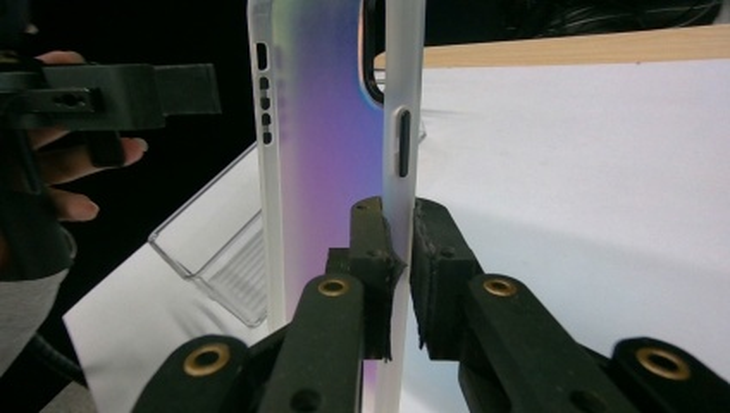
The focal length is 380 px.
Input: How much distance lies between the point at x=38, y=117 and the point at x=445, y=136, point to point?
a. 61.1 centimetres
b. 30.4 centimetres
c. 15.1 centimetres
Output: b. 30.4 centimetres
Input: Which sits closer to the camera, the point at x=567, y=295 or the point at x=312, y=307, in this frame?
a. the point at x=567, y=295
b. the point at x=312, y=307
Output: b. the point at x=312, y=307
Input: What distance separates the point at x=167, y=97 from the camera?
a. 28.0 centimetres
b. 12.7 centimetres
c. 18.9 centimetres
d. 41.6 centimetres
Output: c. 18.9 centimetres
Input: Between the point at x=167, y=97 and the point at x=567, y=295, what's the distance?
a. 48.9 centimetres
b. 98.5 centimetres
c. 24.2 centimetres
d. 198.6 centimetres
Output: c. 24.2 centimetres
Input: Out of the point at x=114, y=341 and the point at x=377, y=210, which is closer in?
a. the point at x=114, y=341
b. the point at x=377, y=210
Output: b. the point at x=377, y=210
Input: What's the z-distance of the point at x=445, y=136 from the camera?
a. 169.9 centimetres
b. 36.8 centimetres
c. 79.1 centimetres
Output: b. 36.8 centimetres
